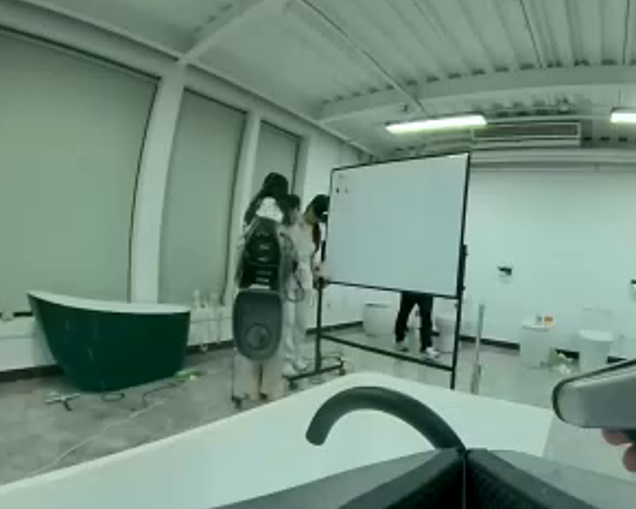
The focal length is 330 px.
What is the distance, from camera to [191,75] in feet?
14.108

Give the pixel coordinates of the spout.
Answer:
[379, 398]

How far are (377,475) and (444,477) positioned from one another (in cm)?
2.0

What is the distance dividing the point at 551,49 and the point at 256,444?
4228mm

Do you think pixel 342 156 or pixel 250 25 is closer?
pixel 250 25

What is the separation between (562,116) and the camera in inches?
134.48

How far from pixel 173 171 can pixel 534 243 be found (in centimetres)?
507.9

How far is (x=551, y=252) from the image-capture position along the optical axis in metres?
4.001

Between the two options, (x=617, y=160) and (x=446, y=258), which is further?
(x=617, y=160)

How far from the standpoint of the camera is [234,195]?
5.062 metres

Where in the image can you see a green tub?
(112,337)

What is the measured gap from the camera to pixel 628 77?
231.4 centimetres

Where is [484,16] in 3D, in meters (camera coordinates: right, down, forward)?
(1.368, -2.417, 2.633)

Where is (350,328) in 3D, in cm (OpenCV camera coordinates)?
(49.6, 121.4, 543.7)

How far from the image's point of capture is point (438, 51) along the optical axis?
336.0 centimetres

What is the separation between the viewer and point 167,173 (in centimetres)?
437.8

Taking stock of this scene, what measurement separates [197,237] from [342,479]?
4.970 m

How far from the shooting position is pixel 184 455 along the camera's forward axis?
105.0 cm

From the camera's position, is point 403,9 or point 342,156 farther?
point 342,156
